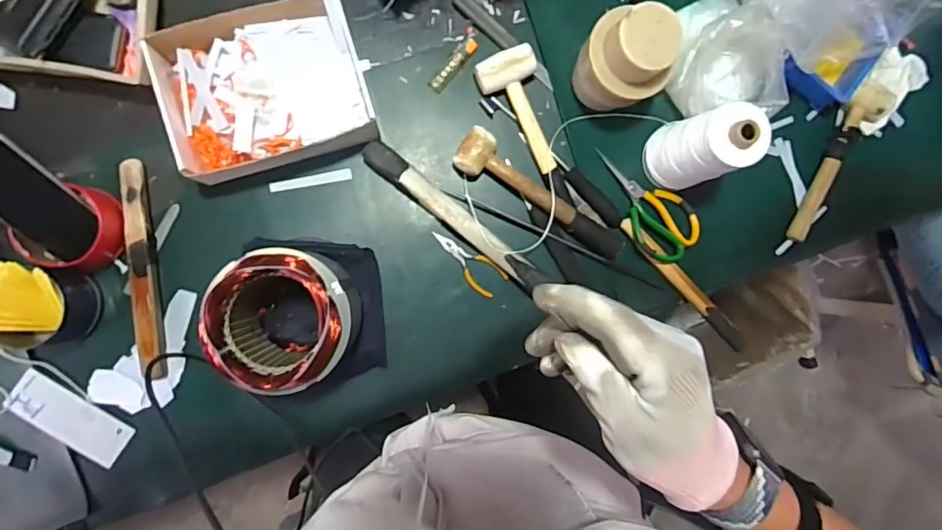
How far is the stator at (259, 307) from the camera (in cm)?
61.0
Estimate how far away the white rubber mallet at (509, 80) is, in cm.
70.7
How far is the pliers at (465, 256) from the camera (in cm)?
72.3
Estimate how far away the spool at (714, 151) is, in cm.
66.7
